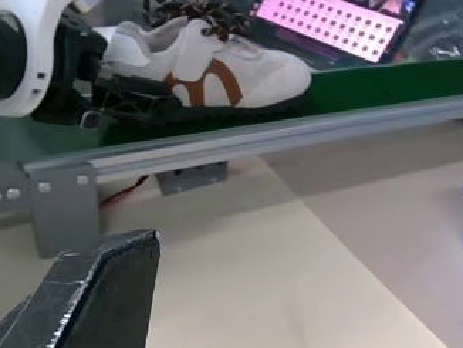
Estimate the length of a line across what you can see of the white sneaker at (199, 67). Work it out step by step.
Physical span: about 5.7 cm
Opposite edges: (185, 106), (214, 31)
Apparent span = sqrt((214 - 185)^2 + (106 - 31)^2) = 80 px
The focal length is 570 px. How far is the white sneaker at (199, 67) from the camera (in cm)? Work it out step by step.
Depth = focal length * physical span / apparent span = 570 * 5.7 / 80 = 40.6 cm
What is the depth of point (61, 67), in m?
0.329
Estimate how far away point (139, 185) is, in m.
0.460
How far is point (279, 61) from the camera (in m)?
0.444
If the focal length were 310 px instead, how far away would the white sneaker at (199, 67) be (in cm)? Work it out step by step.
Depth = focal length * physical span / apparent span = 310 * 5.7 / 80 = 22.1 cm
